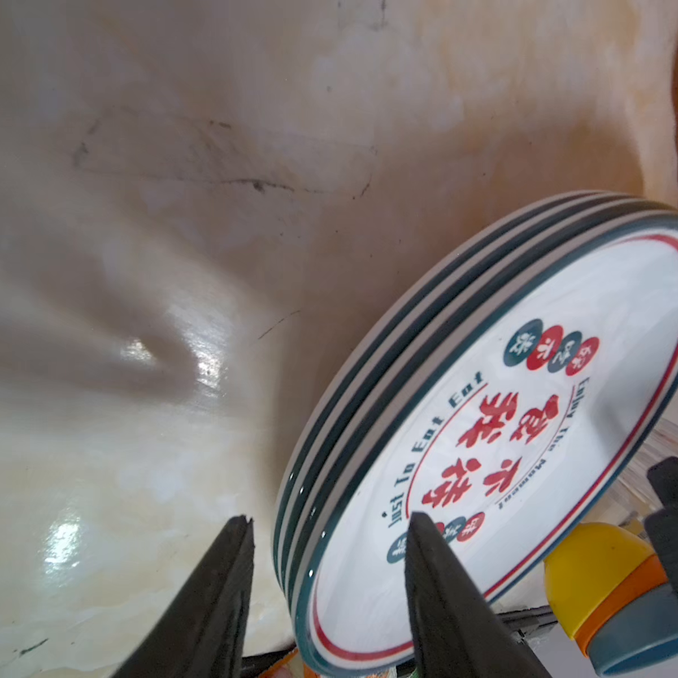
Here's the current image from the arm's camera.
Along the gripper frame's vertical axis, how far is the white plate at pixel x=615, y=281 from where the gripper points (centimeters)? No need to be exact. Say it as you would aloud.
Four centimetres up
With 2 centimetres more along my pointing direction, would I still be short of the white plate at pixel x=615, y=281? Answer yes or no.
Yes
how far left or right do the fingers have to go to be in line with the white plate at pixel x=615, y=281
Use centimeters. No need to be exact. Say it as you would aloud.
Nine centimetres to the right
